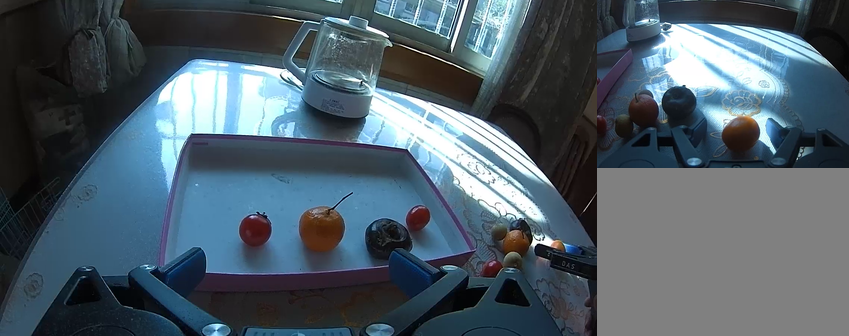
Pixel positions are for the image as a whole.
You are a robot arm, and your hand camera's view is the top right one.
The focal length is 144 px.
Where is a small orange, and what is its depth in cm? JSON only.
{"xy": [741, 133], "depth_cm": 12.8}
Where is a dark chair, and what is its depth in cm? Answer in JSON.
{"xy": [829, 48], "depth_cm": 87.7}
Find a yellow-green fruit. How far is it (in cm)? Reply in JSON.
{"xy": [624, 125], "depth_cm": 12.1}
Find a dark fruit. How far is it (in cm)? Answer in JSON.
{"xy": [678, 101], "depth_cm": 15.9}
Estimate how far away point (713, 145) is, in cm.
14.6
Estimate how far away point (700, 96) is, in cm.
20.8
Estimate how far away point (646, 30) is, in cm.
36.1
